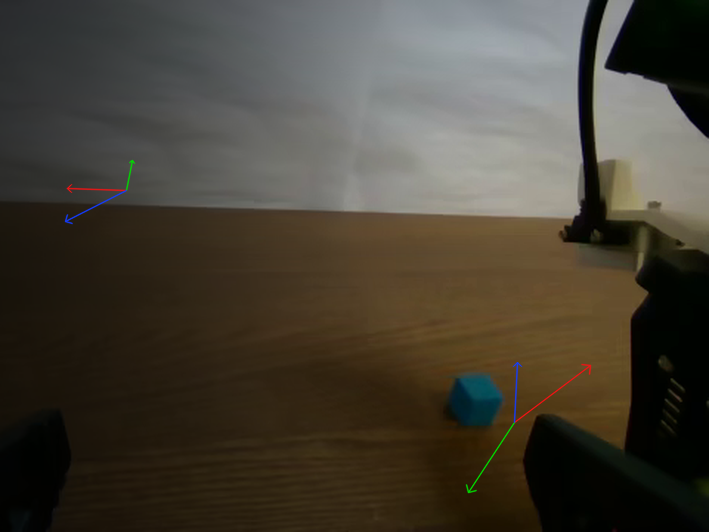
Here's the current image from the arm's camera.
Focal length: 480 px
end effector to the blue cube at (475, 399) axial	20.0 cm
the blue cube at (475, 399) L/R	right
